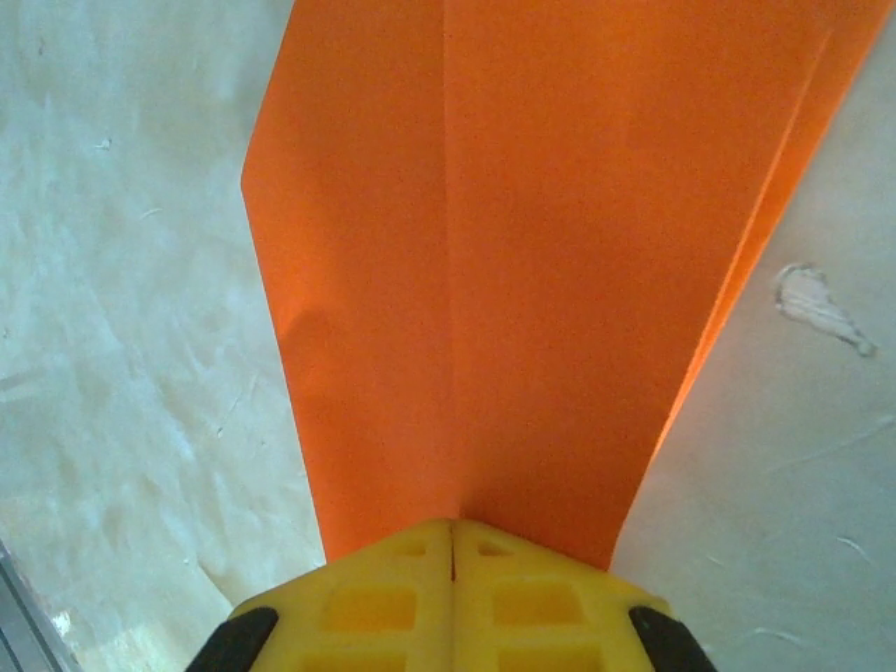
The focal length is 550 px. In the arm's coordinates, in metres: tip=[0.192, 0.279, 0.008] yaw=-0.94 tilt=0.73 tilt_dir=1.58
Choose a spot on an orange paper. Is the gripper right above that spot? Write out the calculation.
Orange paper: at (514, 202)
Where the gripper would land: (459, 545)
Gap right in the picture ≈ 0.012 m
Gap up in the picture ≈ 0.057 m
Picture right, in the arm's axes = (cos(yaw), sin(yaw)) = (cos(-0.94), sin(-0.94)) = (0.590, -0.808)
Picture up, in the arm's axes = (-sin(yaw), cos(yaw)) = (0.808, 0.590)
Move = gap right × picture right + gap up × picture up = 0.012 × (0.590, -0.808) + 0.057 × (0.808, 0.590) = (0.053, 0.024) m
Target = tip + move = (0.192, 0.279) + (0.053, 0.024) = (0.245, 0.303) m
Distance to move = √(0.053² + 0.024²) = 0.058 m
Lined up (within 0.02 m)? 0.058 ≥ 0.02, so no
